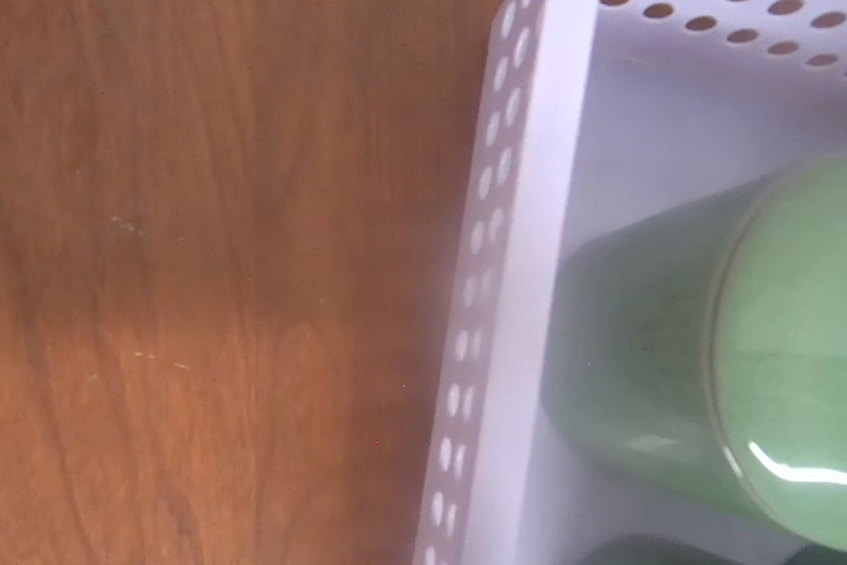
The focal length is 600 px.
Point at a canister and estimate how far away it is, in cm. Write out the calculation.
Pixel: (793, 341)
Edges: (754, 516), (833, 156)
Span in the image = √((833 − 754)² + (516 − 156)²) = 369 px
Real span ≈ 7.1 cm
Distance from the camera = focal length × real span / span in the image = 600 × 7.1 / 369 = 11.5 cm
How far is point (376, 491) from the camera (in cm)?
19.9
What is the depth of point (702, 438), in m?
0.13
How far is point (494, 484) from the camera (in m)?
0.12
